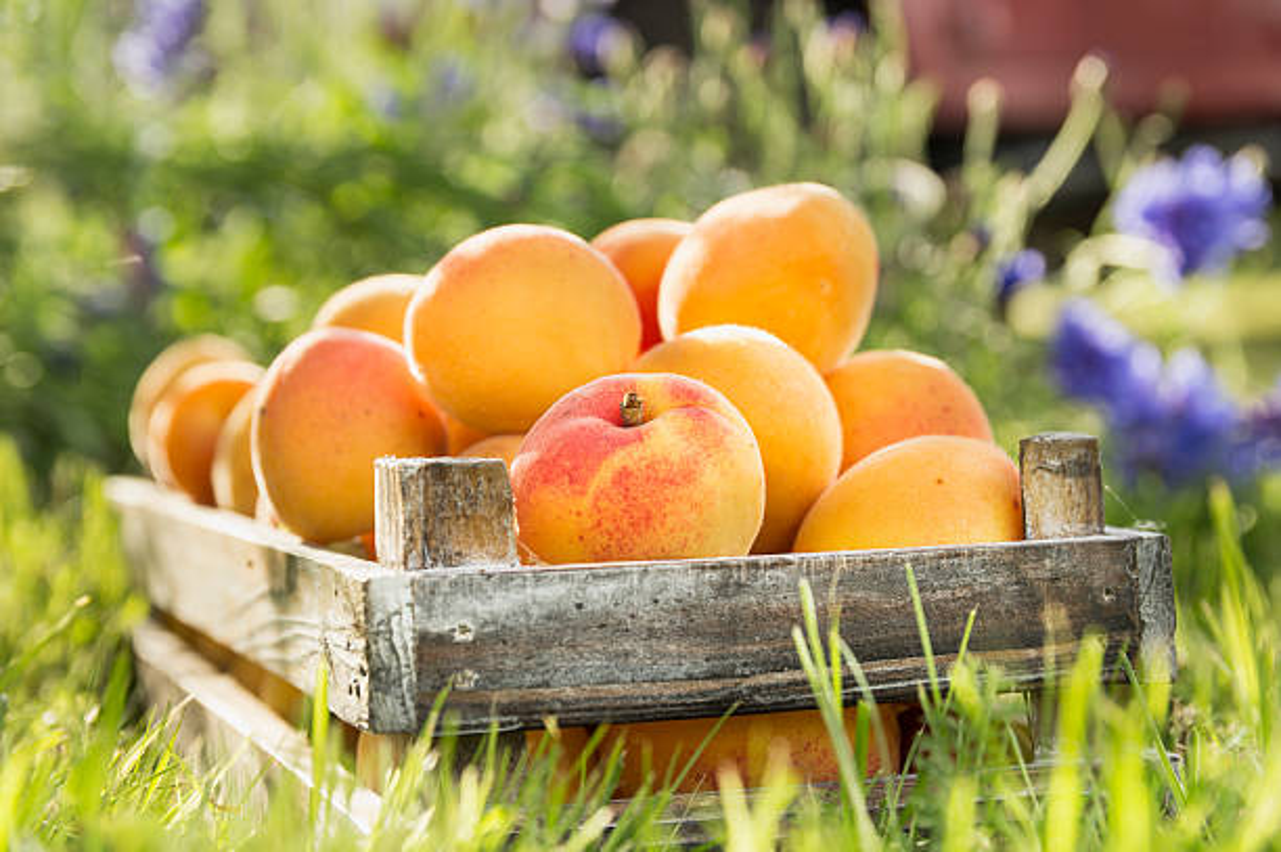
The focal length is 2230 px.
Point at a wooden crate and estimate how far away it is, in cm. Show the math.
Position in the image: (628, 610)
Edges: (151, 601), (1173, 601)
Apparent size = 1173 - 151 = 1022 px
True size ~ 21.7 cm
Depth = focal length * true size / apparent size = 2230 * 21.7 / 1022 = 47.3 cm
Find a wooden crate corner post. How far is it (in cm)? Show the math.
Position in the image: (436, 541)
Edges: (373, 783), (457, 461)
Apparent size = sqrt((457 - 373)**2 + (783 - 461)**2) = 333 px
True size ~ 6.9 cm
Depth = focal length * true size / apparent size = 2230 * 6.9 / 333 = 46.2 cm
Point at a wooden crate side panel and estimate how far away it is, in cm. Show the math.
Position in the image: (754, 620)
Edges: (421, 652), (1156, 589)
Apparent size = sqrt((1156 - 421)**2 + (652 - 589)**2) = 738 px
True size ~ 15.6 cm
Depth = focal length * true size / apparent size = 2230 * 15.6 / 738 = 47.1 cm
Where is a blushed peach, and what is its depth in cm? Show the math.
Position in the image: (639, 474)
Edges: (511, 482), (760, 465)
Apparent size = sqrt((760 - 511)**2 + (482 - 465)**2) = 250 px
True size ~ 5.4 cm
Depth = focal length * true size / apparent size = 2230 * 5.4 / 250 = 48.2 cm
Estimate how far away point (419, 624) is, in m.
0.46
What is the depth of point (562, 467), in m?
0.48
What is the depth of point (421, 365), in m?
0.55
